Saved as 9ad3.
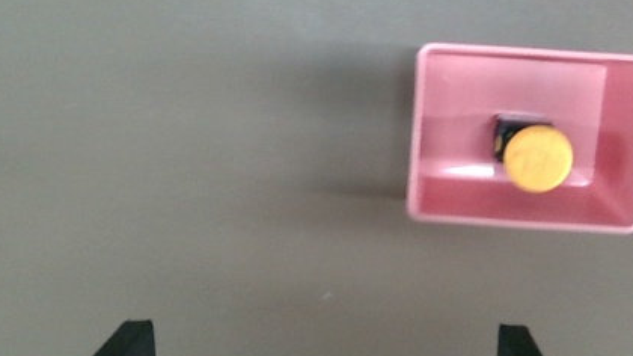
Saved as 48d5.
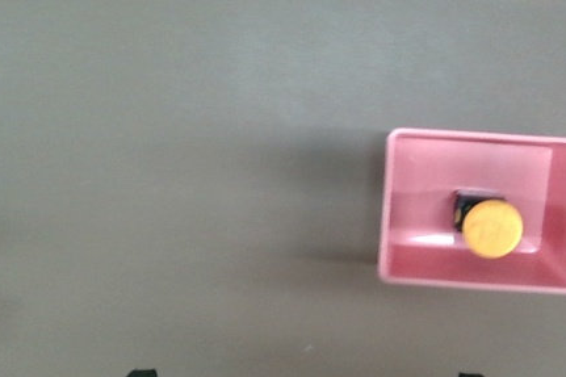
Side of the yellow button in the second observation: right.
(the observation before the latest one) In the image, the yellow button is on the right.
